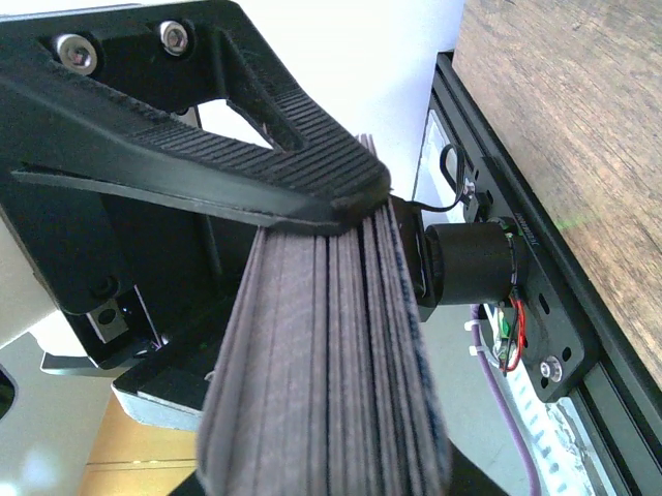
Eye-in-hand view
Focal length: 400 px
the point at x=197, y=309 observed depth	14.6 cm
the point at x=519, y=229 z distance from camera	28.8 cm
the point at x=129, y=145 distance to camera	6.3 cm
